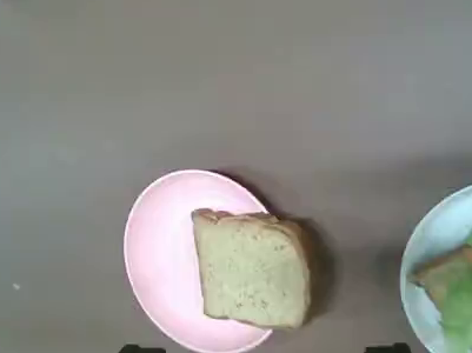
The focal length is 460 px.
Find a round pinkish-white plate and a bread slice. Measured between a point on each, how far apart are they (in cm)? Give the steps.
Round pinkish-white plate: at (158, 241), depth: about 50.7 cm
Bread slice: at (252, 258), depth: about 42.7 cm
Offset in the image plane: about 11.3 cm
Depth offset = 50.7 - 42.7 = 8.0 cm
Total distance = sqrt(offset in the image plane^2 + depth offset^2) = sqrt(11.3^2 + 8.0^2) = 13.8 cm
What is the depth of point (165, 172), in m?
0.499
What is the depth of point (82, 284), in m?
0.581
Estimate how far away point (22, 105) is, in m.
0.559
